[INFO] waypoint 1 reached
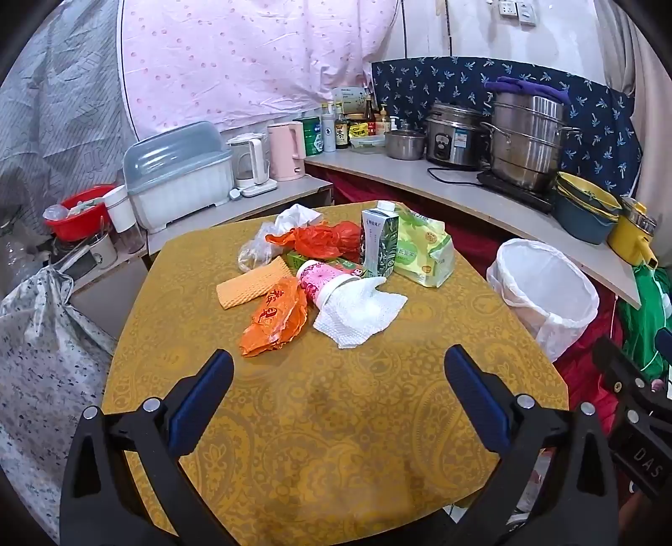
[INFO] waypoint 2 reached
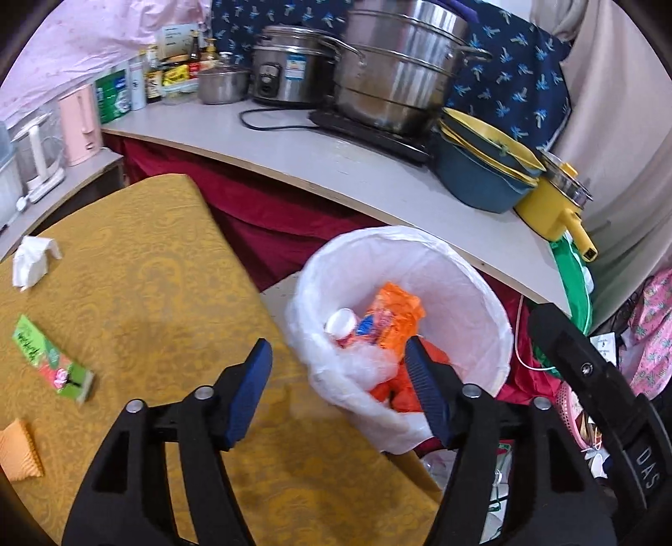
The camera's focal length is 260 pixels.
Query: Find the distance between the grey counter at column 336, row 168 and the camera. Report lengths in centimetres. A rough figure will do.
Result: The grey counter at column 336, row 168 has a depth from the camera of 41 centimetres.
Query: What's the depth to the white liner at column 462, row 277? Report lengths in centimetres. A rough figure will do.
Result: From where the picture was taken, the white liner at column 462, row 277 is about 33 centimetres away.
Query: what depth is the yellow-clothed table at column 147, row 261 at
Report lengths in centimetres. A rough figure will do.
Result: The camera is separated from the yellow-clothed table at column 147, row 261 by 26 centimetres.
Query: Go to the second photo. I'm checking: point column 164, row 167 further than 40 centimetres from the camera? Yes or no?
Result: Yes.
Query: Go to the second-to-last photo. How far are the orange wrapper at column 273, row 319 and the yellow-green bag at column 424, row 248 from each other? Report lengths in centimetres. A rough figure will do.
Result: In the real scene, the orange wrapper at column 273, row 319 and the yellow-green bag at column 424, row 248 are separated by 26 centimetres, point to point.
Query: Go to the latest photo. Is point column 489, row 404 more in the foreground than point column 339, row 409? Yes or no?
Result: Yes.
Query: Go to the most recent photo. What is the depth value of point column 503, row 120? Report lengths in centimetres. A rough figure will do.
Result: Seen from the camera, point column 503, row 120 lies at a depth of 53 centimetres.
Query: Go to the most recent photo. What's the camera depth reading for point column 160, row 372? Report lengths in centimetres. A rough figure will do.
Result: Point column 160, row 372 sits 19 centimetres from the camera.
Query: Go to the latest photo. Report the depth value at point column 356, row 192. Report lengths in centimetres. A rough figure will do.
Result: Point column 356, row 192 lies at roughly 37 centimetres from the camera.
